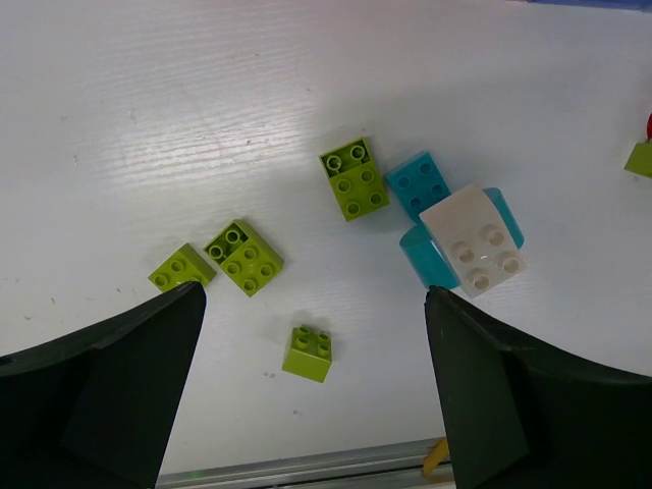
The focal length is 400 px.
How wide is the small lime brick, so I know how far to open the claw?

0.032 meters

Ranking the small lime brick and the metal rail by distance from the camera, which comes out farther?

the metal rail

